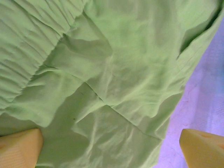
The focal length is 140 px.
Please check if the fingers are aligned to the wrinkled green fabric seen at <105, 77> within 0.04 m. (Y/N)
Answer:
Y.
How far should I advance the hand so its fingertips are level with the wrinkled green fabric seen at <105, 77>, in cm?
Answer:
4 cm.
